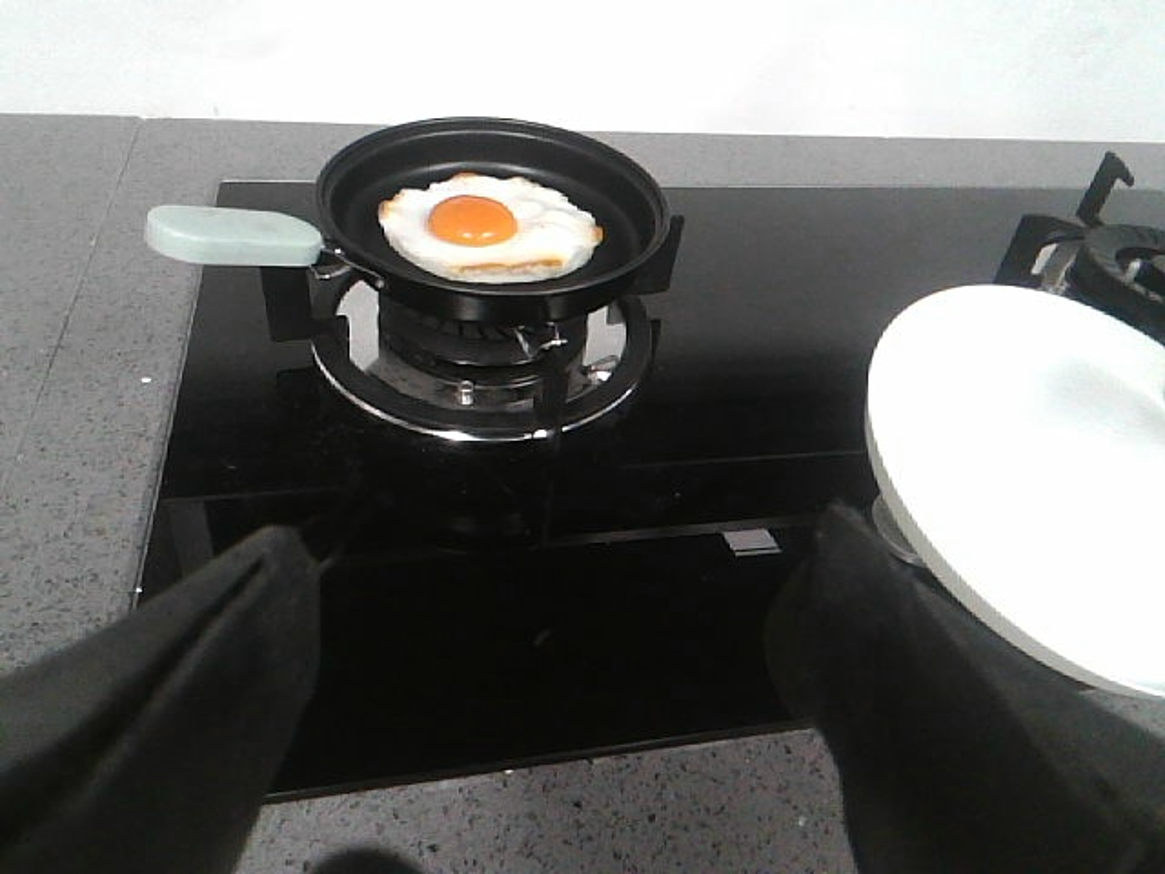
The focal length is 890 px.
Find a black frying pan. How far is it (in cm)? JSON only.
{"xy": [423, 153], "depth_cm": 46.8}
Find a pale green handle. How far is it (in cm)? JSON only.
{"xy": [195, 235], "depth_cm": 31.5}
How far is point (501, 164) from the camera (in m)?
0.481
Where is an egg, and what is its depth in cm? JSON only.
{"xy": [476, 226], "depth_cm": 41.7}
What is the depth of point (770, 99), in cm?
73.1
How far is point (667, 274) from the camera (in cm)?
50.2
